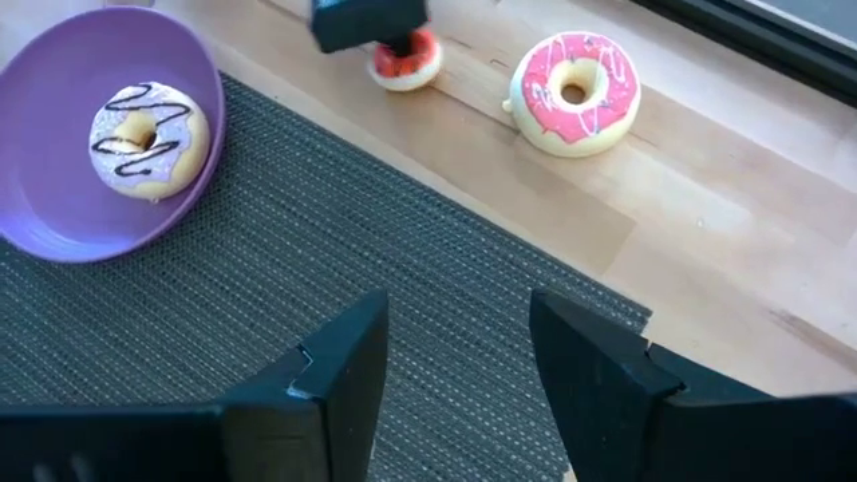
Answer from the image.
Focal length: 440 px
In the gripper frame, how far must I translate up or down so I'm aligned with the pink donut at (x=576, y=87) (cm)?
The gripper should go 5 centimetres up.
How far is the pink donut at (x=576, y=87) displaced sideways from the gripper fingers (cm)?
Best guess: 9 centimetres right.
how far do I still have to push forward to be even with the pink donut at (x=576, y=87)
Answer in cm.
The pink donut at (x=576, y=87): 22 centimetres.
